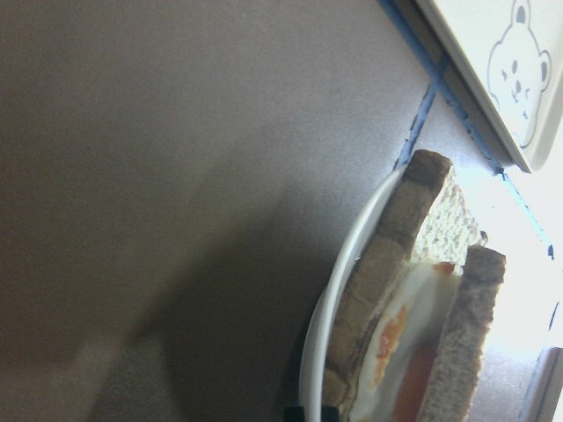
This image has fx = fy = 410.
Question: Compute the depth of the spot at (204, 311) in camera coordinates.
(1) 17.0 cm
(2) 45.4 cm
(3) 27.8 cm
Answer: (1)

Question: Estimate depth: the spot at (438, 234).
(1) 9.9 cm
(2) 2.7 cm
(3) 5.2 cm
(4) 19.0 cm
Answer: (4)

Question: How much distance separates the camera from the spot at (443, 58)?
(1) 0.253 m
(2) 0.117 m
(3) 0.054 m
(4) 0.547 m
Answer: (1)

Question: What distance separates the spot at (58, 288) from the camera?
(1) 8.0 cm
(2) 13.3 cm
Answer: (2)

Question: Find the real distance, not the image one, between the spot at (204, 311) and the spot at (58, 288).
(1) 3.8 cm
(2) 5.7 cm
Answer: (2)

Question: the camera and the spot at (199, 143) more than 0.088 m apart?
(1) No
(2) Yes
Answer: (2)

